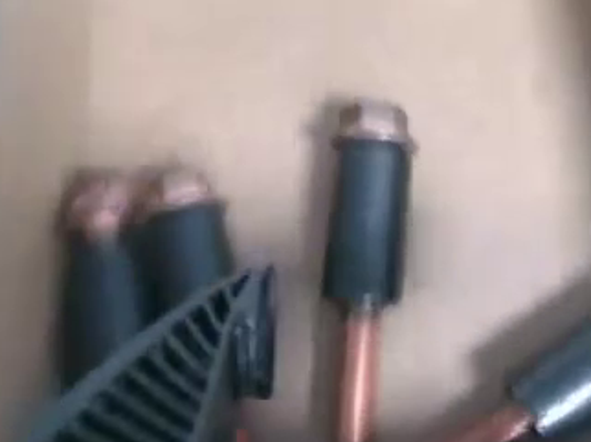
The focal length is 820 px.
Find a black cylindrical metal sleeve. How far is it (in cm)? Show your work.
Pixel: (371, 191)
Opposite edges: (360, 308), (373, 139)
Apparent span = sqrt((373 - 360)^2 + (308 - 139)^2) = 169 px
Physical span ≈ 3.8 cm
Distance = focal length * physical span / apparent span = 820 * 3.8 / 169 = 18.4 cm
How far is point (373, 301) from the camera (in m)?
0.181
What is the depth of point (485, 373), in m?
0.185
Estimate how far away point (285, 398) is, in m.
0.187
